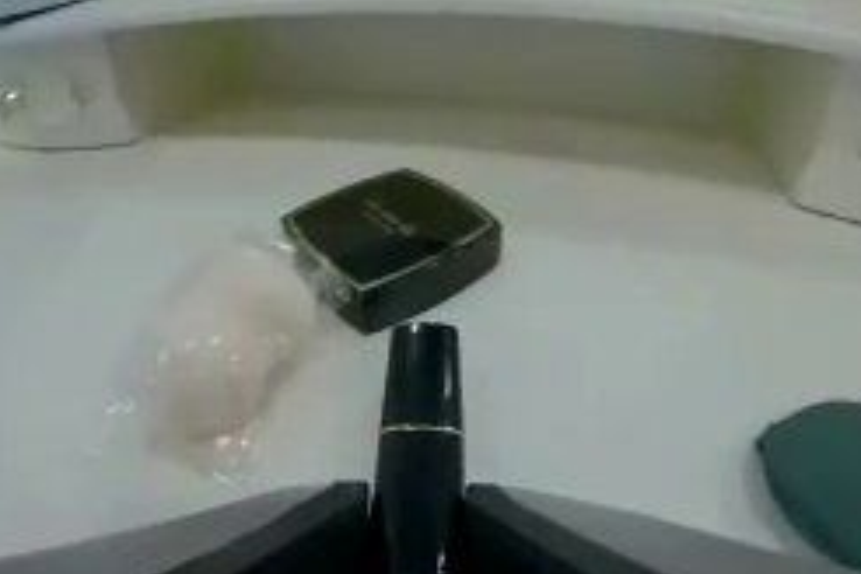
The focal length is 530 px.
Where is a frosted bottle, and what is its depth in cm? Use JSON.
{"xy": [421, 414], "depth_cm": 12.2}
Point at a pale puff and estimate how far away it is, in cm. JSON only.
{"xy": [222, 351], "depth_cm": 13.3}
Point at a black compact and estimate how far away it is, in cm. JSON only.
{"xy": [393, 246], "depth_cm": 18.4}
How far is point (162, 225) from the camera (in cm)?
24.1
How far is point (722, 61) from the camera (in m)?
0.287
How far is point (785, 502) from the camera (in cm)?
11.0
